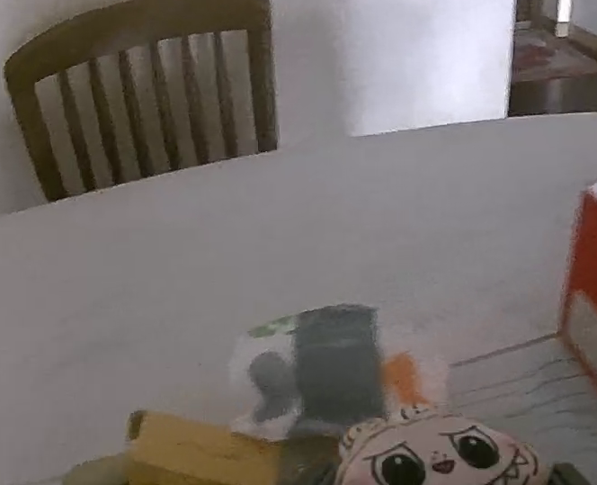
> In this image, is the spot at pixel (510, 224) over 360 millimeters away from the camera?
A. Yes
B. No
A
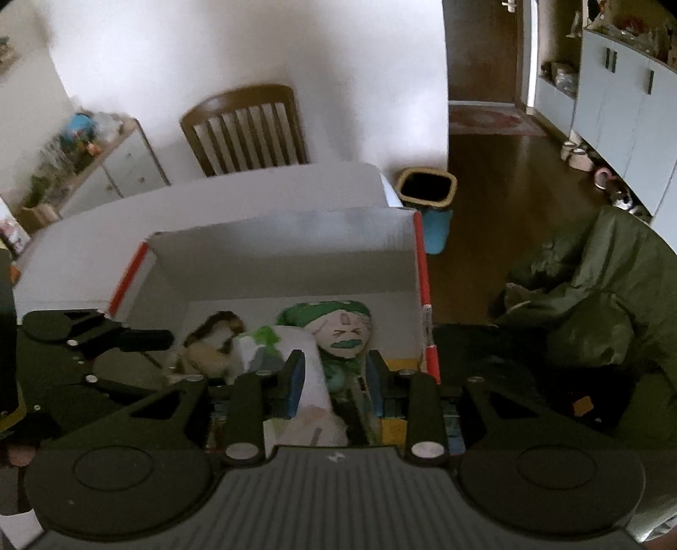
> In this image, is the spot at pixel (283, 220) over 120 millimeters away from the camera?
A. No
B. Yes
B
